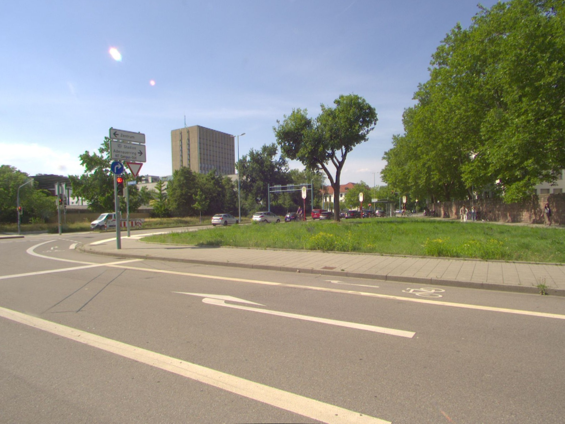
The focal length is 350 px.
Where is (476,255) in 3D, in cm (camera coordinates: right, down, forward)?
(571, 123, 1031)

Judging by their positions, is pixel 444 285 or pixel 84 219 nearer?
pixel 444 285

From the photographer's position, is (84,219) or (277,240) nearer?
(277,240)

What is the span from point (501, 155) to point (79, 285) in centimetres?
2698

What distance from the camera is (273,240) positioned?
48.0ft

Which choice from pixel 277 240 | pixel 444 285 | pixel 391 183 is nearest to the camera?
pixel 444 285

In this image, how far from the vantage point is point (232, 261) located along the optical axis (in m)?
11.2

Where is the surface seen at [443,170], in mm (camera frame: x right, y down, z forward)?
(17801, -4372, 38837)

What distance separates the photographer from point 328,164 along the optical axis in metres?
29.2

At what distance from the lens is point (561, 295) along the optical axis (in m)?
6.68

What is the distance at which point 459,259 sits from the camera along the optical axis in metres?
10.2

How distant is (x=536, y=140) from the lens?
958 inches

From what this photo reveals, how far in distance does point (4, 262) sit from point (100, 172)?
49705 millimetres

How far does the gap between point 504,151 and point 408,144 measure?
17235 millimetres

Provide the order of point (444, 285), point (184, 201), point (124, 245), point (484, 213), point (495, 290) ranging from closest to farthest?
point (495, 290) < point (444, 285) < point (124, 245) < point (484, 213) < point (184, 201)

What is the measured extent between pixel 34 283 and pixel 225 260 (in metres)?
5.17

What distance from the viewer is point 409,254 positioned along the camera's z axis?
36.1 ft

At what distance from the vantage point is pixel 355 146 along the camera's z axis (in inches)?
1206

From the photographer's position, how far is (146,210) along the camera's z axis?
7575cm

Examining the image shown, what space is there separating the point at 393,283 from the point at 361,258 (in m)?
3.02

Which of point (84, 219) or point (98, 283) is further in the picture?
point (84, 219)

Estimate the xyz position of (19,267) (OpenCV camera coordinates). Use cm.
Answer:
(-843, 170, 1091)

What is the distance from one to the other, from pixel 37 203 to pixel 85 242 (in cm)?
3539
